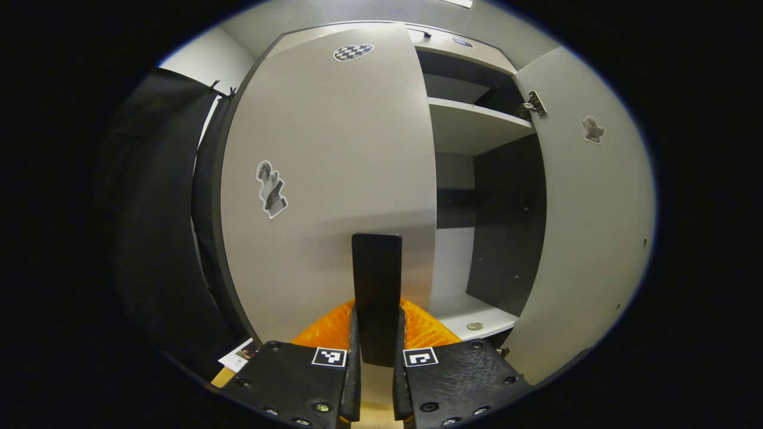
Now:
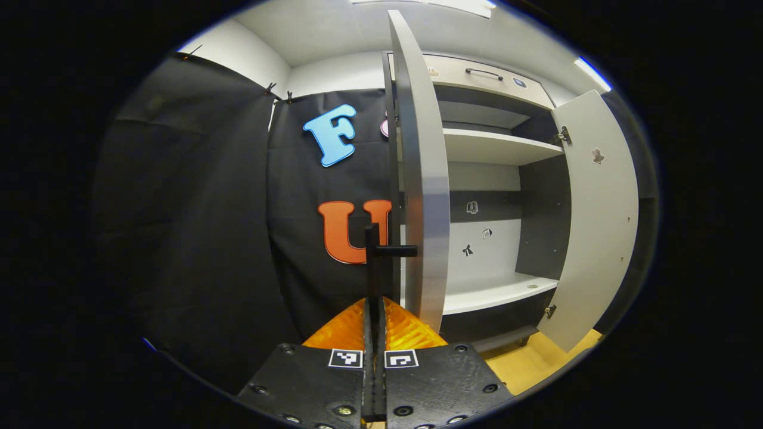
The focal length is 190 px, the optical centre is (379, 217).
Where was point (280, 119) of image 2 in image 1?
[218, 116]
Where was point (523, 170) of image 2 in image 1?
[478, 162]
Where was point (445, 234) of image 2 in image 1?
moved
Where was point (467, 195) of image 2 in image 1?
hidden
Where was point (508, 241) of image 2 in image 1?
[458, 257]
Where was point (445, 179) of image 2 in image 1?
moved
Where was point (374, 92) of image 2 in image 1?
hidden
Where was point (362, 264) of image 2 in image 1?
hidden
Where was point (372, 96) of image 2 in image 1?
hidden
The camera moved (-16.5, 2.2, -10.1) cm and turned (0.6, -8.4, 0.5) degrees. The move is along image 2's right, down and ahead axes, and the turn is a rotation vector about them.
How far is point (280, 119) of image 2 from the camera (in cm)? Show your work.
Match in image 1: (218, 116)
Lens distortion: too large to triangulate
Estimated depth ≈ 68.0 cm
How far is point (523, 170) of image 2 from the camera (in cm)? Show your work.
Match in image 1: (478, 162)
Lens distortion: too large to triangulate
Estimated depth ≈ 47.1 cm
